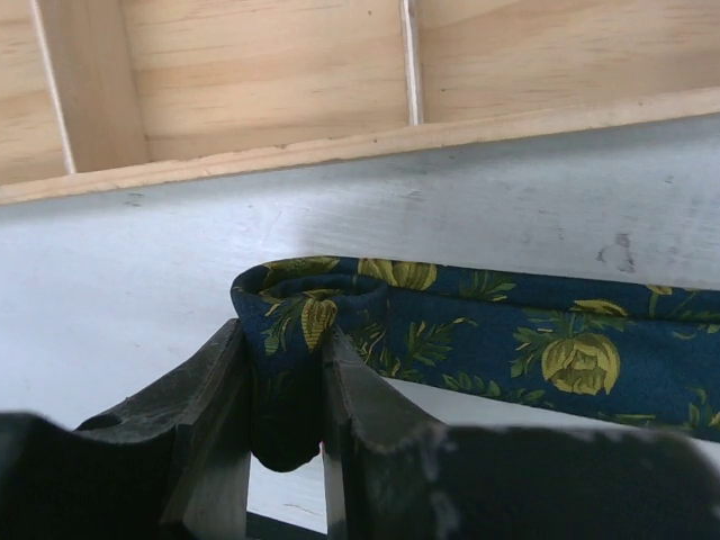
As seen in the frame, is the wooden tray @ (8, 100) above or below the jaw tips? above
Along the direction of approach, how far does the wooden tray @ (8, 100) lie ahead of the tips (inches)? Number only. 4.3
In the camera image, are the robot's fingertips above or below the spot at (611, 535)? above
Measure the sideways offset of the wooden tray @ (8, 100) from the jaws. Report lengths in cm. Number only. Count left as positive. 12.3
